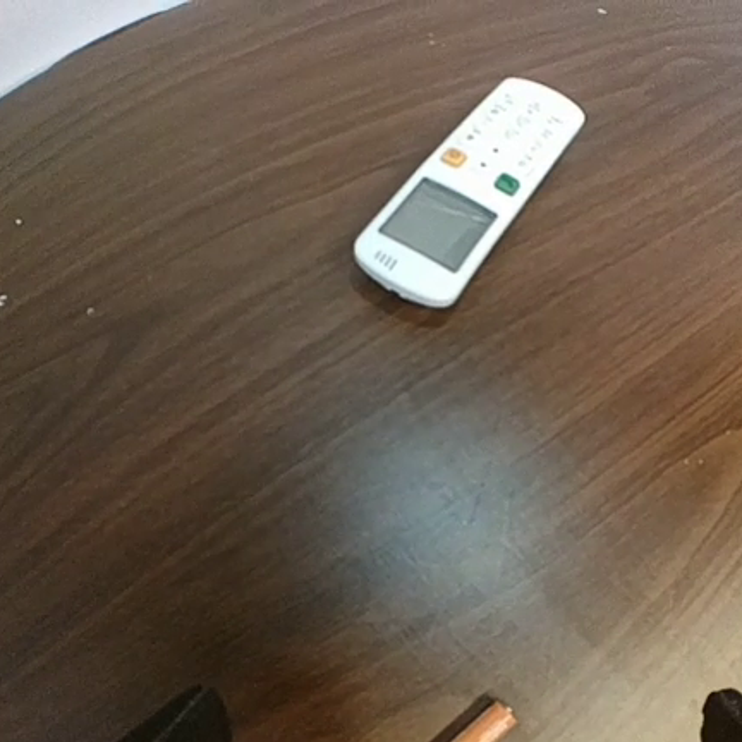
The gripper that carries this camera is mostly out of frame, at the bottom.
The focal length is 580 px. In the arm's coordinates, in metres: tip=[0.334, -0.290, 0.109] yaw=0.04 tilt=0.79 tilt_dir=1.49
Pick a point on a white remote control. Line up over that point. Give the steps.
White remote control: pixel (426, 244)
Where the gripper would land: (428, 683)
Offset right in the image ≈ -0.007 m
Offset up in the image ≈ 0.160 m
Image right, in the arm's axes = (cos(yaw), sin(yaw)) = (cos(0.04), sin(0.04)) = (0.999, 0.040)
Image up, in the arm's axes = (-sin(yaw), cos(yaw)) = (-0.040, 0.999)
Move = offset right × image right + offset up × image up = -0.007 × (0.999, 0.040) + 0.160 × (-0.040, 0.999) = (-0.013, 0.160) m
Target = tip + move = (0.334, -0.290) + (-0.013, 0.160) = (0.321, -0.130) m
Distance to move = √((-0.013)² + 0.160²) = 0.161 m
Lined up already (within 0.02 m)? 0.161 ≥ 0.02, so no
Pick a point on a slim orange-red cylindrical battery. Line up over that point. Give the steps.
Slim orange-red cylindrical battery: pixel (495, 722)
Where the gripper would land: (428, 683)
Offset right in the image ≈ 0.023 m
Offset up in the image ≈ -0.013 m
Image right, in the arm's axes = (cos(yaw), sin(yaw)) = (cos(0.04), sin(0.04)) = (0.999, 0.040)
Image up, in the arm's axes = (-sin(yaw), cos(yaw)) = (-0.040, 0.999)
Move = offset right × image right + offset up × image up = 0.023 × (0.999, 0.040) + (-0.013) × (-0.040, 0.999) = (0.023, -0.012) m
Target = tip + move = (0.334, -0.290) + (0.023, -0.012) = (0.357, -0.302) m
Distance to move = √(0.023² + (-0.012)²) = 0.026 m
Lined up already (within 0.02 m)? 0.026 ≥ 0.02, so no
